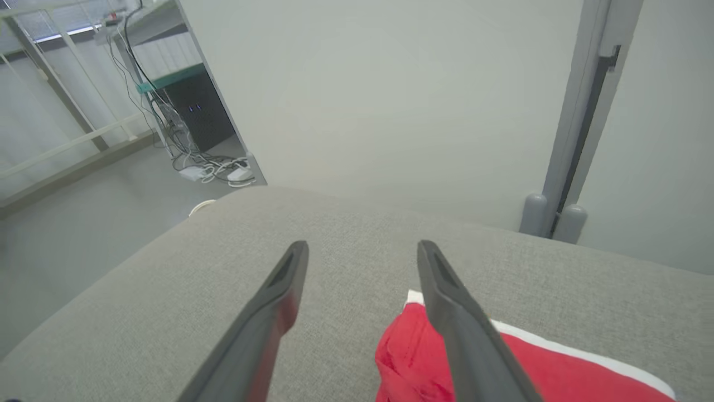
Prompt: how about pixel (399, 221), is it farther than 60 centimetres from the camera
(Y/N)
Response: N.

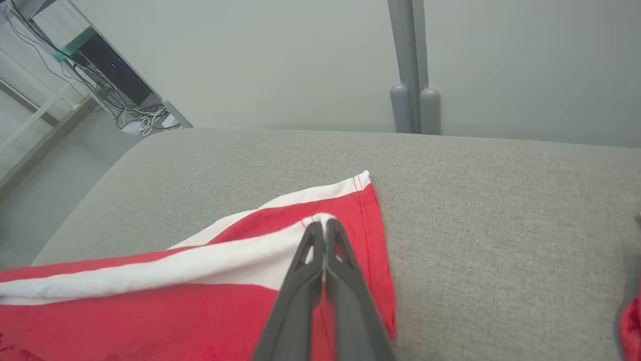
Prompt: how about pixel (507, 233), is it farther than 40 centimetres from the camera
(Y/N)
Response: N.

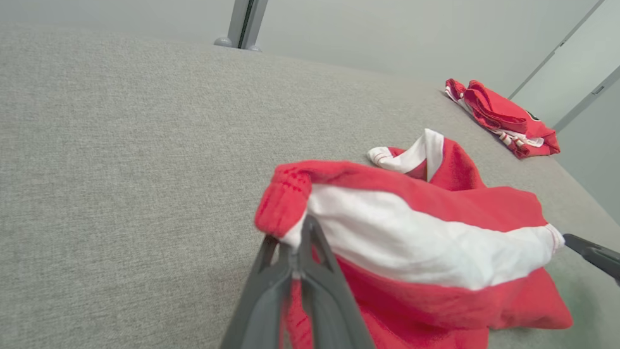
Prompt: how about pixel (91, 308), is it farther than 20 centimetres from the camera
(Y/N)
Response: N.

